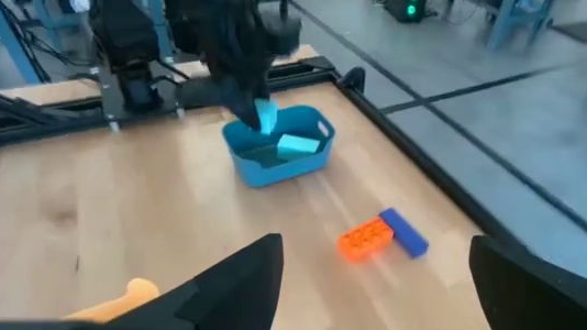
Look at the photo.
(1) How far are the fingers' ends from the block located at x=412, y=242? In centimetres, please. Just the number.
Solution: 35.3
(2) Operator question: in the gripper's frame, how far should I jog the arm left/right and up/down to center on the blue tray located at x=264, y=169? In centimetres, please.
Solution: 11.5 to the left; 8.5 down
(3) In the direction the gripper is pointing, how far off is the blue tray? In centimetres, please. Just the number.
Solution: 37.5
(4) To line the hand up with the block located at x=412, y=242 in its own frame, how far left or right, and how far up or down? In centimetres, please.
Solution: 8.2 to the right; 16.0 down
